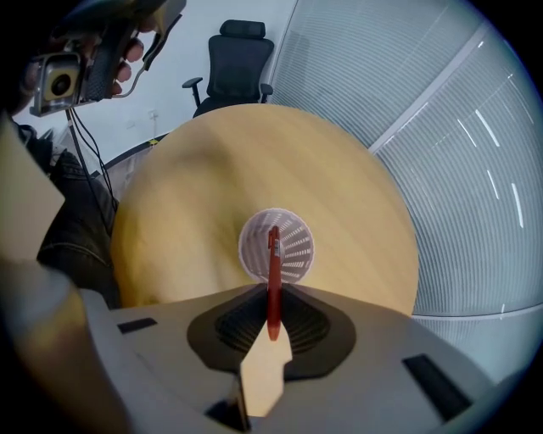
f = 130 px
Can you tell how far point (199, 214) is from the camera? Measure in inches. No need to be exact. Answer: 8 in or so.
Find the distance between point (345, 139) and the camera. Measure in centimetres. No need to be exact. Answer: Approximately 47 cm.
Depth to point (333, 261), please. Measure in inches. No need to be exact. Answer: 10 in.
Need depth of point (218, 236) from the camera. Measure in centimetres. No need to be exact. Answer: Looks like 21 cm.
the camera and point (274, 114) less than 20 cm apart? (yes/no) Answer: no
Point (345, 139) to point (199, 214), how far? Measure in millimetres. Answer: Estimated: 620 mm.
